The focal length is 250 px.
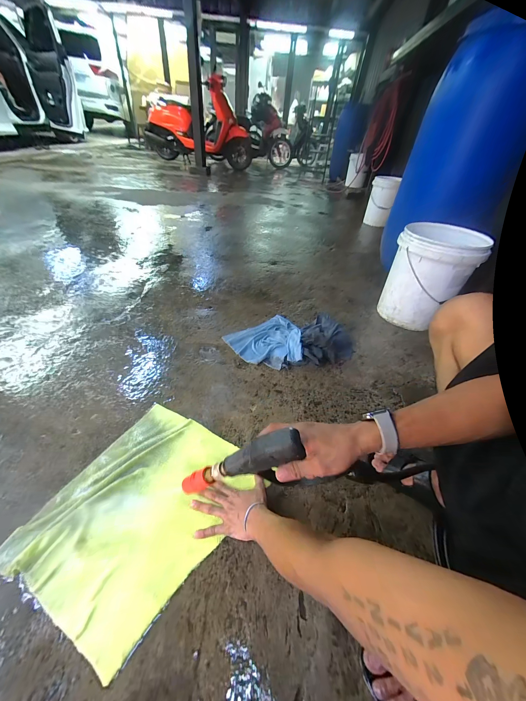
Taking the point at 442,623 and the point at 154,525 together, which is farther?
the point at 154,525

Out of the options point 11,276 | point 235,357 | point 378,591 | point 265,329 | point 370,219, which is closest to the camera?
point 378,591

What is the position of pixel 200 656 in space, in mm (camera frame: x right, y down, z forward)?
(-97, 478, 385)

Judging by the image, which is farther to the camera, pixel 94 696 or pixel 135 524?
pixel 135 524

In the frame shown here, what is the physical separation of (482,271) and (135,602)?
1.646 meters

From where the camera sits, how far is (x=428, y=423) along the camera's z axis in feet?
1.018

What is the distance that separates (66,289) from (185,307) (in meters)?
0.593

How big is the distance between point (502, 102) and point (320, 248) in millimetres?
1017

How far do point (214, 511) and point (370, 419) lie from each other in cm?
39.2

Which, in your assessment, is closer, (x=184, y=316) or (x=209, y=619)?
(x=209, y=619)

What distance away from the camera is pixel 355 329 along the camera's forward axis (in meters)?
1.069

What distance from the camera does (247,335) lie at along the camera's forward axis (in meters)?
0.990

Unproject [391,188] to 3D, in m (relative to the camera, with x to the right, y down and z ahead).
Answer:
(1.128, -1.426, 2.166)

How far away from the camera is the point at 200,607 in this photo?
42.2cm

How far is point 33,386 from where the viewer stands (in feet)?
2.457

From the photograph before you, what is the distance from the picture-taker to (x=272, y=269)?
4.865ft

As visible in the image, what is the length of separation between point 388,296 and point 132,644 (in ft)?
4.091

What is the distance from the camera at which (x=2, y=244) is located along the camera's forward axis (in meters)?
1.618

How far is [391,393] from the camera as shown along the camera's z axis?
814 millimetres

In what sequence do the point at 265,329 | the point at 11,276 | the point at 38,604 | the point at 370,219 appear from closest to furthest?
the point at 38,604 < the point at 265,329 < the point at 11,276 < the point at 370,219

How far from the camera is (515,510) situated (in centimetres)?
27.4

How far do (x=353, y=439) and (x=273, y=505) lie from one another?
13.00 inches

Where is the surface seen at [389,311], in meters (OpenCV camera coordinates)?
(0.566, -0.177, 1.108)
